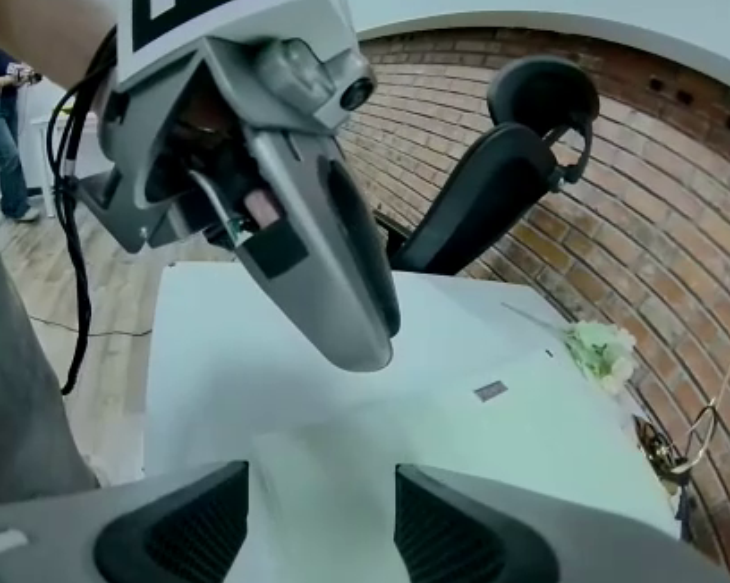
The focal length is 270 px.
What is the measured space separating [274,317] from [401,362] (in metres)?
0.14

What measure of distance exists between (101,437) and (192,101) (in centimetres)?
108.0

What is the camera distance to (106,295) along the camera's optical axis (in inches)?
39.58

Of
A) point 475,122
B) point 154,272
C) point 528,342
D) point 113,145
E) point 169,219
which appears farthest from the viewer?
point 154,272

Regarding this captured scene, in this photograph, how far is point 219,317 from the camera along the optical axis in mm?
224

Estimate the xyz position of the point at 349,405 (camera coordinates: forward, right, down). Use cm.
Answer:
(20.3, -1.1, 9.0)

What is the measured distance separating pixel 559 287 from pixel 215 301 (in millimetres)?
782

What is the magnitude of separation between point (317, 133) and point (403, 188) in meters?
1.15

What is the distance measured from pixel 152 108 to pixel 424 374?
0.923ft

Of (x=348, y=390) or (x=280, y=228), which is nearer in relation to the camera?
(x=280, y=228)

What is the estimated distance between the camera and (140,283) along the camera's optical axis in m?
1.16

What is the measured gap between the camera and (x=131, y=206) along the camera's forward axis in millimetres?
109

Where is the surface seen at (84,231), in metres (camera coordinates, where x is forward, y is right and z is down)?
(1.296, -1.892, -0.504)

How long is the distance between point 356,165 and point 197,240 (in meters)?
1.16

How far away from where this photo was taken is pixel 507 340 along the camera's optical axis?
394 mm

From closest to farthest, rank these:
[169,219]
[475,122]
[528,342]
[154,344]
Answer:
[169,219] → [154,344] → [528,342] → [475,122]

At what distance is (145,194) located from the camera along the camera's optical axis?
0.09 meters

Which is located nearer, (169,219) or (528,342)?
(169,219)

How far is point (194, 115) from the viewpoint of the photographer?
0.08 m

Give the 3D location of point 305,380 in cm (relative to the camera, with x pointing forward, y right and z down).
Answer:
(20.7, -4.8, 7.1)

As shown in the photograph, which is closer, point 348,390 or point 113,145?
point 113,145

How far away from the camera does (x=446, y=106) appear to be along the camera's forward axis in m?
0.97

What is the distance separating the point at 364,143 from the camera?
4.722 feet
